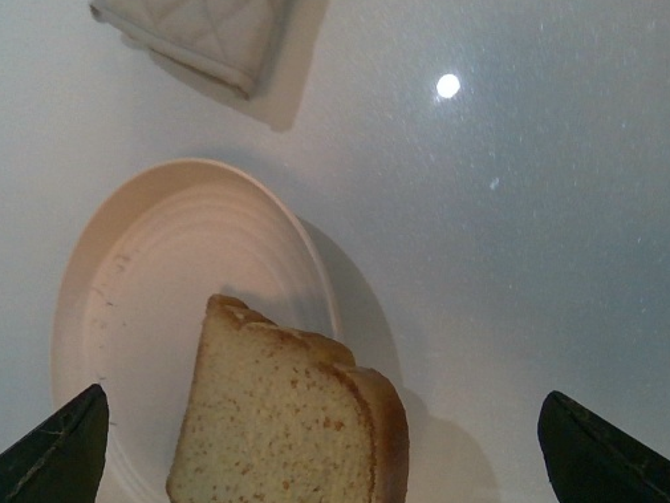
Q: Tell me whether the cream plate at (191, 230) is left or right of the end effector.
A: Left, that's it.
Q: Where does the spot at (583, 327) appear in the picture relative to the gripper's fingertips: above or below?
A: The spot at (583, 327) appears above the gripper's fingertips in the picture.
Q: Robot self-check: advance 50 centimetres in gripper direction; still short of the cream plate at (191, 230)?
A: No.
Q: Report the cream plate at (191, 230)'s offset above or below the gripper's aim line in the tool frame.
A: Move the gripper 5.7 centimetres down.
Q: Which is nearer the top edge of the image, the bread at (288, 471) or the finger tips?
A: The finger tips are closer to the top edge than the bread at (288, 471).
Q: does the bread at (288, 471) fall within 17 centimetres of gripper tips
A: Yes.
